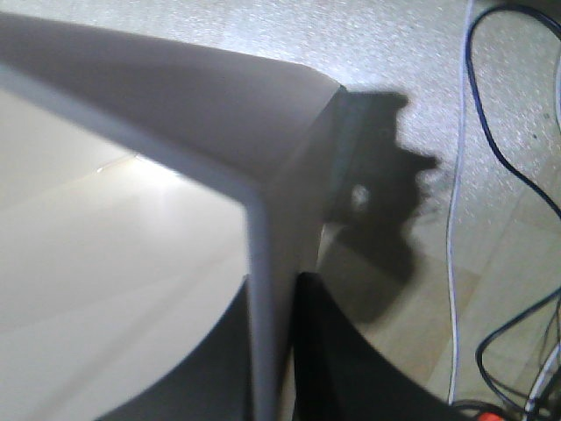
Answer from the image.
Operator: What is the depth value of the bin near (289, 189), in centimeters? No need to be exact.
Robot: 12 cm
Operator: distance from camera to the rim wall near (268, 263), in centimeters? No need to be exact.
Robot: 9 cm
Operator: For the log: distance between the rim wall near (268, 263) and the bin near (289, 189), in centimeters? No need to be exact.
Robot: 3 cm
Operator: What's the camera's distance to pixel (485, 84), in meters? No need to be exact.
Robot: 0.60 m
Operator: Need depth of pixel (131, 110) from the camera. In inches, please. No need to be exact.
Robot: 4 in
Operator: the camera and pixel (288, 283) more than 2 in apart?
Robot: yes
